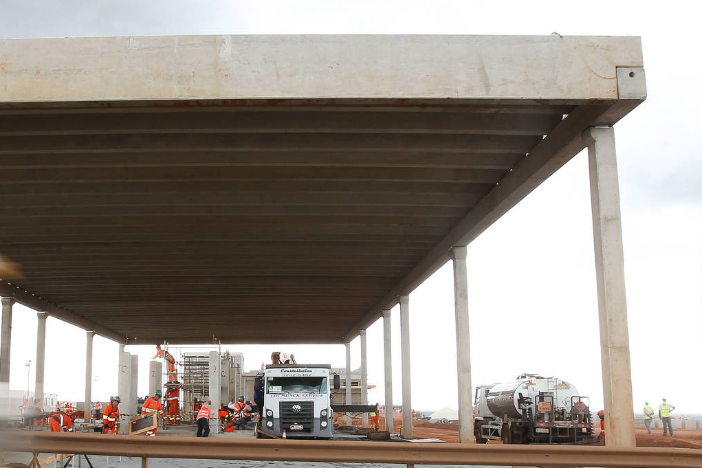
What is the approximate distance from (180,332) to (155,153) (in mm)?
31959

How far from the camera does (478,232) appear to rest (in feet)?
79.7

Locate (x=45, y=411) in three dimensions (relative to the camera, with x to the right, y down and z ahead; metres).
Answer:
(-6.99, 4.04, 15.80)

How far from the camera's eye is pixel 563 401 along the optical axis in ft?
105

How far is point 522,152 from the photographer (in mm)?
18974

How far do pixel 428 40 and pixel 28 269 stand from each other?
2017 cm

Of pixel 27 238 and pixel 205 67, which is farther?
pixel 27 238

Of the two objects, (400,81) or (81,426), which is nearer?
(400,81)

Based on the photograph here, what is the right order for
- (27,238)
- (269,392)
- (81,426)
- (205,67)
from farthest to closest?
(81,426)
(269,392)
(27,238)
(205,67)

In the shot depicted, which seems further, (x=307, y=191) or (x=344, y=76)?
(x=307, y=191)

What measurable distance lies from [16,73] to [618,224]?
41.9 ft

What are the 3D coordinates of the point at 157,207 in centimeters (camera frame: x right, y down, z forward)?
(-592, -76, 2183)

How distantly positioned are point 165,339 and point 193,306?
1346 cm

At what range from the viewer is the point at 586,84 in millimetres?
15354

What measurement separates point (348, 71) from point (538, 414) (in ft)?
65.7

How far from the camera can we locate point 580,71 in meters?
15.4

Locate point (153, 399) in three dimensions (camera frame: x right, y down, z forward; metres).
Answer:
(-8.81, 7.36, 31.30)

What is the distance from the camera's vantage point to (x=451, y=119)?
16836 mm

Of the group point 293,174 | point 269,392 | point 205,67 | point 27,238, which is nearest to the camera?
point 205,67

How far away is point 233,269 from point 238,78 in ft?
50.6

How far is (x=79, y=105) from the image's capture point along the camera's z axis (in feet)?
48.4

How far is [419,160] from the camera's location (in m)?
19.1

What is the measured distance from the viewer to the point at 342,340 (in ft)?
174
